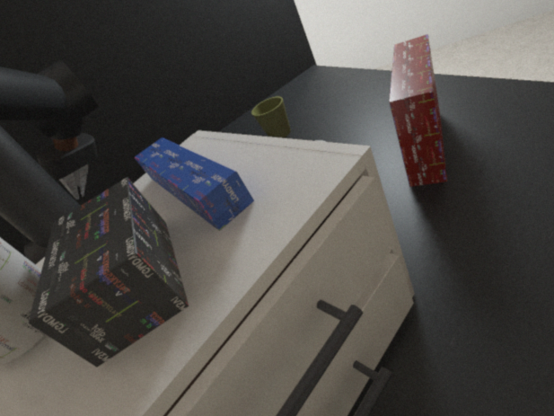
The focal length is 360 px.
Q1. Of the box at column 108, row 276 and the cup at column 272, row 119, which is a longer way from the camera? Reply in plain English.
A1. Of the box at column 108, row 276 and the cup at column 272, row 119, the more remote from the camera is the cup.

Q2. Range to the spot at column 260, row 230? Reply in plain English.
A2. From the look of it, the spot at column 260, row 230 is 0.291 m from the camera.

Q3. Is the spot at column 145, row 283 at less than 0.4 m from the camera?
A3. Yes.

